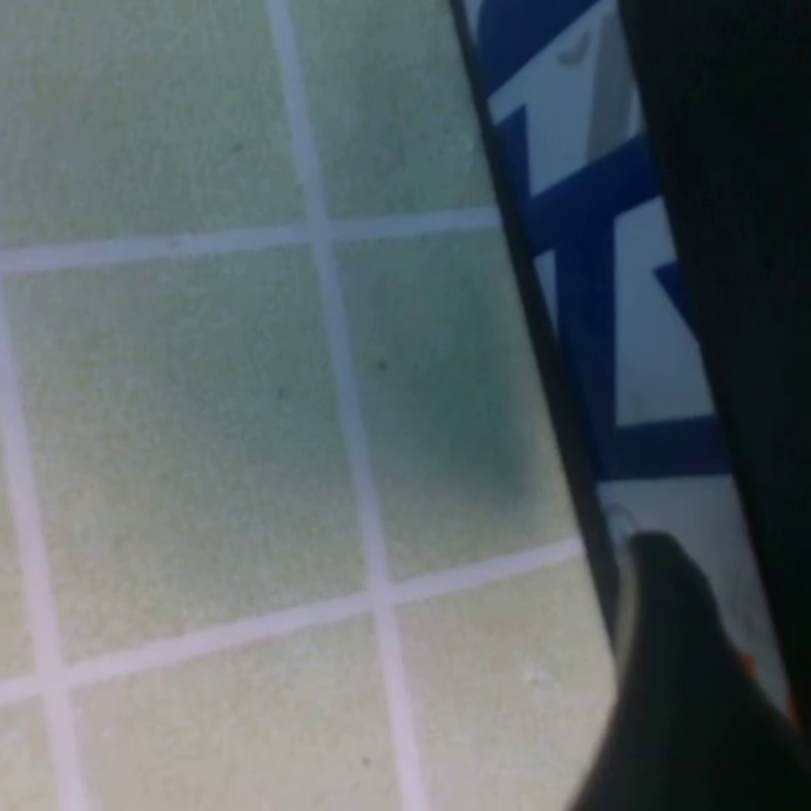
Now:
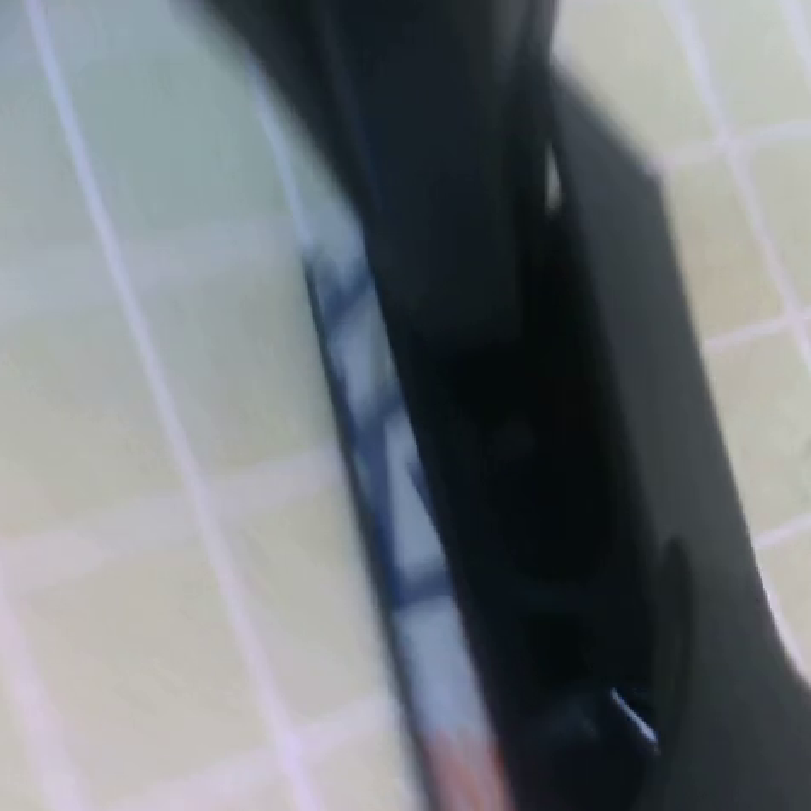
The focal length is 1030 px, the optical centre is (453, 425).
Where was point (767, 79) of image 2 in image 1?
out of view
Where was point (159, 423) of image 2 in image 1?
[275, 88]
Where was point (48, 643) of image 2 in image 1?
[77, 385]
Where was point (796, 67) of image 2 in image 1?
out of view
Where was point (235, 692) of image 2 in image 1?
[339, 505]
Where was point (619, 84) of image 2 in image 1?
out of view
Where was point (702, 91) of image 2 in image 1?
out of view
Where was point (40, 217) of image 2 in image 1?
out of view
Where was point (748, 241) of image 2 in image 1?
out of view
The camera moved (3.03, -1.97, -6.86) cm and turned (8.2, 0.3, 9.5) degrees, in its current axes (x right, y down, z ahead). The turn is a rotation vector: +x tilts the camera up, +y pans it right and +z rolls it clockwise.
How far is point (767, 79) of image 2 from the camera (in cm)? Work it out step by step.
Same point in image 1: out of view, so can't triangulate
Depth ≈ 30.8 cm
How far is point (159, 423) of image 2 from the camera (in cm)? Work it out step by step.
Same point in image 1: (275, 88)
Lens distortion: small
Without the rotation = (275, 88) rotated by (-8.2, -0.3, -9.5) degrees = (236, 277)
Disparity in y = 277 - 423 = -146 px
Pixels from centre = 277 - 425 = -148 px
Depth = (focal length · move down - pixels from centre · move ahead) / disparity = (1030 · (-1.97) - (-148) · (-6.86)) / (-146) = (-2029.1 - 1015.28) / (-146) = -3044.38 / (-146) = 20.9 cm
